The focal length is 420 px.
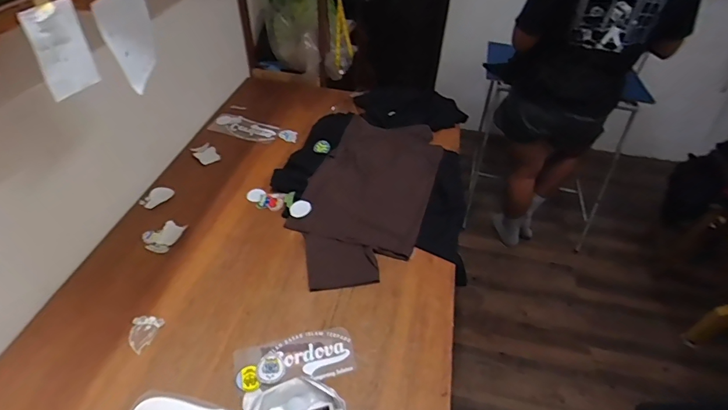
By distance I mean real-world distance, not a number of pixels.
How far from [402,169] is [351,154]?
0.182 meters

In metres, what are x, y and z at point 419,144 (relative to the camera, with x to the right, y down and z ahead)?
(0.183, -0.202, 1.379)

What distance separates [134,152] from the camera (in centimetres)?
117.6

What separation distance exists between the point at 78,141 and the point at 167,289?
0.449 m

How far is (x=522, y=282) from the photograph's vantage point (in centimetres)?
206.2

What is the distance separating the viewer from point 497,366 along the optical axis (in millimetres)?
1752

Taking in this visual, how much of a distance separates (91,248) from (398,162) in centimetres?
88.1

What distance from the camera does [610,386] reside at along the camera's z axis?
5.730 feet

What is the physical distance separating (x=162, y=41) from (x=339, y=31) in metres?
0.629

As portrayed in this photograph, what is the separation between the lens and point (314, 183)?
1208mm

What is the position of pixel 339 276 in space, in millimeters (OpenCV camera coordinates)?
(-61, 177, 1029)

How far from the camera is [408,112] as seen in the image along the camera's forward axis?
180.4 cm

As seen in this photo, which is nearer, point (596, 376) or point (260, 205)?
point (260, 205)

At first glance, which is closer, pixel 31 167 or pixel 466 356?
pixel 31 167

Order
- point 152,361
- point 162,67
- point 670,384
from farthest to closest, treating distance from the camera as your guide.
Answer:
point 670,384 → point 162,67 → point 152,361

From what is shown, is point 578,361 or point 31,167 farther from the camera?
point 578,361

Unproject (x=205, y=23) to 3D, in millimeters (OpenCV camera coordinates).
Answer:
(-574, -661, 1509)

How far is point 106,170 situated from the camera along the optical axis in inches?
43.63

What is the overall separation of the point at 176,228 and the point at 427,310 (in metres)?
0.691

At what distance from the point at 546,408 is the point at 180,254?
1481 millimetres

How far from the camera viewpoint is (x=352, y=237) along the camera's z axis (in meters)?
1.119

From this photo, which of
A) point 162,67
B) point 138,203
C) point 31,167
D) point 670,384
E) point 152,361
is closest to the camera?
point 152,361

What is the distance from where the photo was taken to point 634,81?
6.009ft
